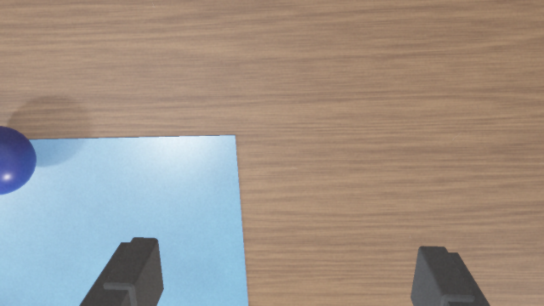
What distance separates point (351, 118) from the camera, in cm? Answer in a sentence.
The camera depth at point (351, 118) is 25.7 centimeters.
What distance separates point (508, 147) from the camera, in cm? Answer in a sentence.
The camera depth at point (508, 147) is 25.9 centimeters.
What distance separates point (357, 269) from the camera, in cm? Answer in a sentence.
The camera depth at point (357, 269) is 29.9 centimeters.
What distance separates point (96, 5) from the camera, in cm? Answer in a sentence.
The camera depth at point (96, 5) is 23.9 centimeters.
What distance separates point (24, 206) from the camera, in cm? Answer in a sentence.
The camera depth at point (24, 206) is 29.1 centimeters.
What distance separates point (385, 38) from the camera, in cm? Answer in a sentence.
The camera depth at point (385, 38) is 23.8 centimeters.
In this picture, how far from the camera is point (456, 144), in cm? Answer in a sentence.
Point (456, 144) sits 26.0 centimeters from the camera.
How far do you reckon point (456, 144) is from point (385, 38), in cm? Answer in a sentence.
From point (456, 144) to point (385, 38) it is 8.2 centimeters.
